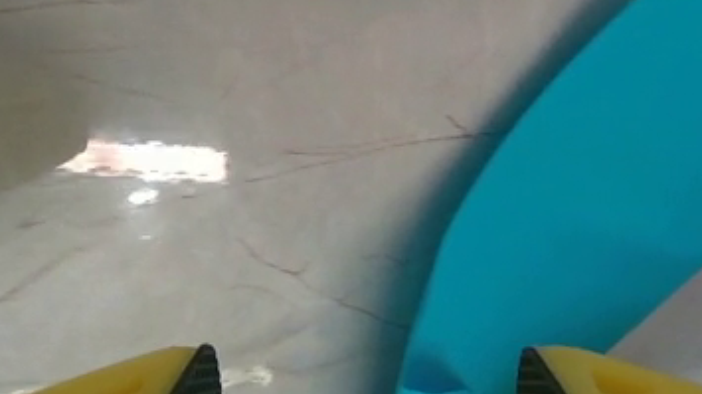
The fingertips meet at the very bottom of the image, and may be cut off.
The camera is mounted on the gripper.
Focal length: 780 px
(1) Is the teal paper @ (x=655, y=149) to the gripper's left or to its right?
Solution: Right.
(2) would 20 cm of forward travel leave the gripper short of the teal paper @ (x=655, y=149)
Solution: Nope.
